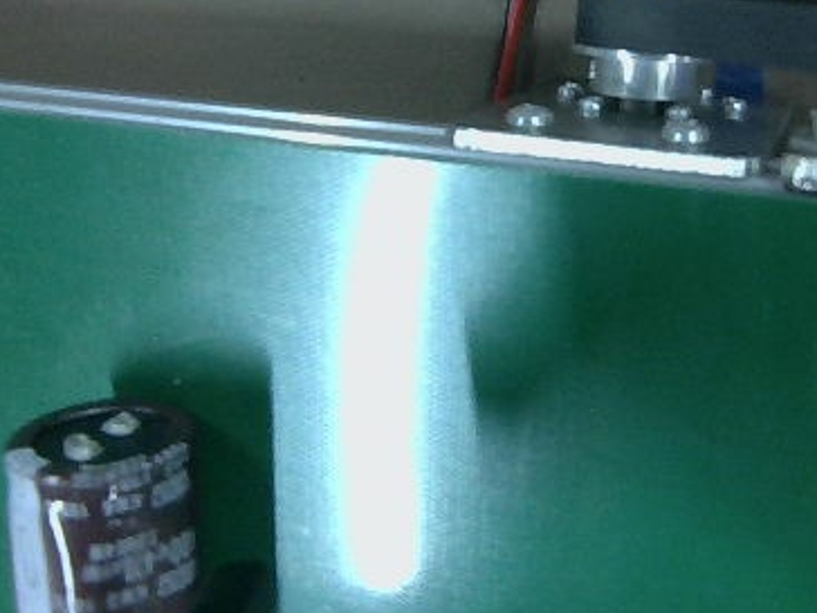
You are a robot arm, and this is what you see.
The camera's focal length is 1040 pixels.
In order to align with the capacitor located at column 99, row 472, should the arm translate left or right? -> Left
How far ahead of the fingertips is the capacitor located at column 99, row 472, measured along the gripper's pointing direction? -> 1.2 centimeters
